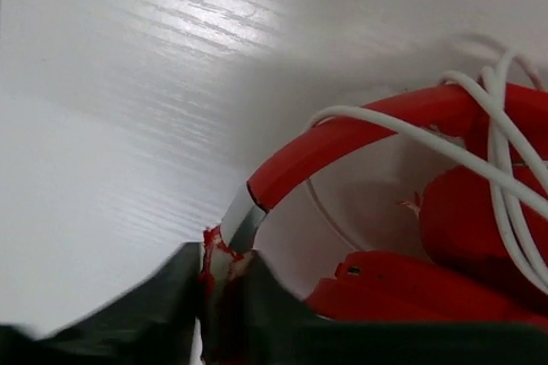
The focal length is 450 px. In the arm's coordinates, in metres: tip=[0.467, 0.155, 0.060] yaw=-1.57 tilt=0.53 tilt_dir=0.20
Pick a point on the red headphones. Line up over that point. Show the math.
Red headphones: at (472, 281)
Going straight down, the gripper lands at: (219, 255)
Error right in the picture ≈ 0.079 m
Error up in the picture ≈ 0.000 m
Picture right, in the arm's axes = (cos(yaw), sin(yaw)) = (cos(-1.57), sin(-1.57)) = (0.001, -1.000)
Picture up, in the arm's axes = (-sin(yaw), cos(yaw)) = (1.000, 0.001)
Move = error right × picture right + error up × picture up = 0.079 × (0.001, -1.000) + 0.000 × (1.000, 0.001) = (0.000, -0.079) m
New position = tip + move = (0.467, 0.155) + (0.000, -0.079) = (0.467, 0.076) m
Distance to move = √(0.000² + (-0.079)²) = 0.079 m
Lined up before moving (within 0.02 m)? 0.079 ≥ 0.02, so no
